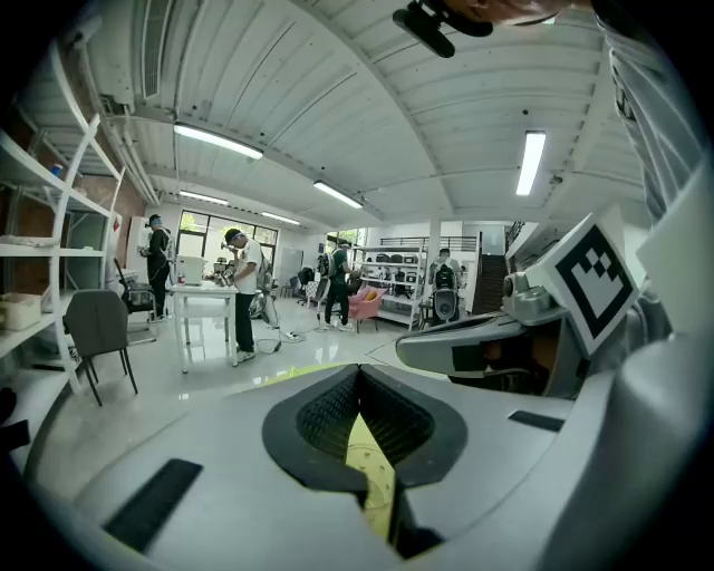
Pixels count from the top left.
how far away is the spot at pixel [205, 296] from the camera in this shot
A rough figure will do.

Depth: 1.3 meters.

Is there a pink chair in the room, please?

Yes, there is.

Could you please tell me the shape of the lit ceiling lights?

Long, thin rectangles

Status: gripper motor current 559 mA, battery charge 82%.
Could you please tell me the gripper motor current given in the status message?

559 mA

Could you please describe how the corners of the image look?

Dark, with heavy vignetting

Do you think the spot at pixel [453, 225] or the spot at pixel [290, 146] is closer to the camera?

I'd say the spot at pixel [290, 146].

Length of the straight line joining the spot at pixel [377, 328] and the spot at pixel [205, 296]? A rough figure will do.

It comes to 3.2 meters.

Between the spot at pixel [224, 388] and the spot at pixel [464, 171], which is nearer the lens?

The spot at pixel [224, 388].

